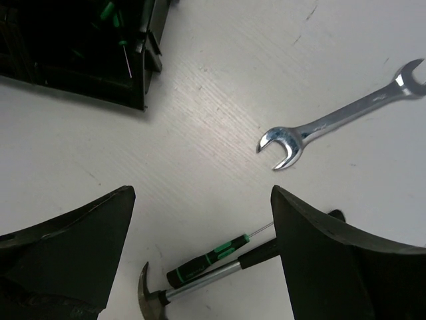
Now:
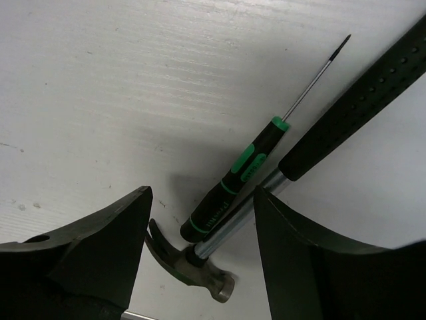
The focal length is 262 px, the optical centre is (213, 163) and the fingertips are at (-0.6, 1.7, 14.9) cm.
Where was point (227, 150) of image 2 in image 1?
[215, 239]
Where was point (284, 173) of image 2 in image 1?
[240, 263]
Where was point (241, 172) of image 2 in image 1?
[219, 253]
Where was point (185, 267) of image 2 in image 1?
[154, 302]
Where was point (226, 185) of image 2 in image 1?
[208, 257]
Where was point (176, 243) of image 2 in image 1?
[151, 286]
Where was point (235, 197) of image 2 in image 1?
[209, 266]
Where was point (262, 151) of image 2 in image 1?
[234, 247]
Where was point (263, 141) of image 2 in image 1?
[236, 242]
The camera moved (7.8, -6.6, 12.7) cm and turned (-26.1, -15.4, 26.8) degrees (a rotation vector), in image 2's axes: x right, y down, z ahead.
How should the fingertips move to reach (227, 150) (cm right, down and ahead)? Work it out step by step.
In image 1: (215, 239)
Lens distortion: small
Without the rotation = (215, 239) rotated by (26.1, 15.4, -26.8) degrees = (292, 95)
Shift in x = 292 - 227 = 65 px
Pixels from centre = 292 - 213 = 79 px
Depth = (focal length * move right - pixels from centre * move ahead) / shift = (262 * 7.8 - 79 * 12.7) / 65 = (2043.6 - 1003.3) / 65 = 1040.3 / 65 = 16.0 cm
Right of the camera = (x - centre x) * depth / focal length = (227 - 213) * 16.0 / 262 = 0.9 cm
Down from the camera = (y - centre y) * depth / focal length = (150 - 163) * 16.0 / 262 = -0.8 cm
From the fingertips = (right, down, depth) - fingertips = (0.9, -0.8, 16.0) - (-0.6, 1.7, 14.9) = (1.5, -2.5, 1.1) cm
Between the fingers? no
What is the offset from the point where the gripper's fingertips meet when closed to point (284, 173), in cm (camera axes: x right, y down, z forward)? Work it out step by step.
In image 1: (240, 263)
Lens distortion: small
Without the rotation = (240, 263) rotated by (26.1, 15.4, -26.8) degrees = (327, 105)
Shift in y = 105 - 173 = -68 px
Pixels from centre = 105 - 163 = -58 px
Depth = (focal length * move down - pixels from centre * move ahead) / shift = (262 * (-6.6) - (-58) * 12.7) / (-68) = (-1729.2 - (-736.6)) / (-68) = -992.6 / (-68) = 14.6 cm
Right of the camera = (x - centre x) * depth / focal length = (284 - 213) * 14.6 / 262 = 4.0 cm
Down from the camera = (y - centre y) * depth / focal length = (173 - 163) * 14.6 / 262 = 0.6 cm
From the fingertips = (right, down, depth) - fingertips = (4.0, 0.6, 14.6) - (-0.6, 1.7, 14.9) = (4.6, -1.1, -0.3) cm
Between the fingers? maybe
